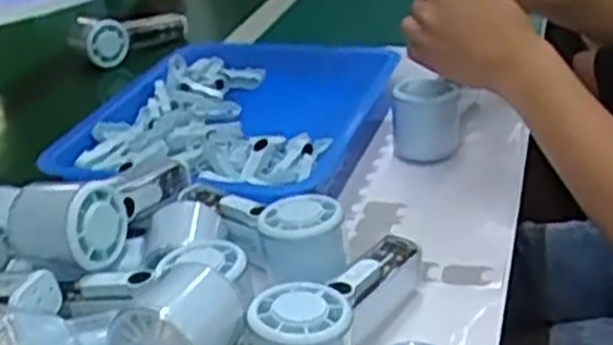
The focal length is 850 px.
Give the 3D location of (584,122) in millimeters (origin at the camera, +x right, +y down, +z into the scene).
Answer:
(184, -33, 571)

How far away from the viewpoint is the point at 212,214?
59.0 cm

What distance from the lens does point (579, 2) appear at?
2.610ft

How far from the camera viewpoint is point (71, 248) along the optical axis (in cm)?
53.0

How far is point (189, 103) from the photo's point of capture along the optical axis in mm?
869

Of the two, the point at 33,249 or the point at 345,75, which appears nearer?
the point at 33,249

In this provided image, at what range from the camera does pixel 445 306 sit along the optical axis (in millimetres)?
567

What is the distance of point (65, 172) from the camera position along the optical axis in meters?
0.72

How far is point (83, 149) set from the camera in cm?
75.7

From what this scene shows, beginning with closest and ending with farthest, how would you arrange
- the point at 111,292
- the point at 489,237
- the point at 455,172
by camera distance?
1. the point at 111,292
2. the point at 489,237
3. the point at 455,172

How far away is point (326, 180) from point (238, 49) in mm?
339

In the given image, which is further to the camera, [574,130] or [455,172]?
[455,172]

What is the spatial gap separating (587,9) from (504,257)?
13.16 inches

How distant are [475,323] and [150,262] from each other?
214 millimetres

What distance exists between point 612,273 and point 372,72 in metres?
0.32

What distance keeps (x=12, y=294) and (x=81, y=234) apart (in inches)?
2.33

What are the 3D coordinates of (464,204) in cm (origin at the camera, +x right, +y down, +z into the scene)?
(12.2, 2.4, 65.9)

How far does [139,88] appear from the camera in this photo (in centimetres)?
87.9

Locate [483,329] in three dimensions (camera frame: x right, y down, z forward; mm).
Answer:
(113, 100, 542)

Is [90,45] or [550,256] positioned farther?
[90,45]

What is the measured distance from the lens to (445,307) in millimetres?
566

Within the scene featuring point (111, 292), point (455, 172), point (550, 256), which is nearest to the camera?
point (111, 292)
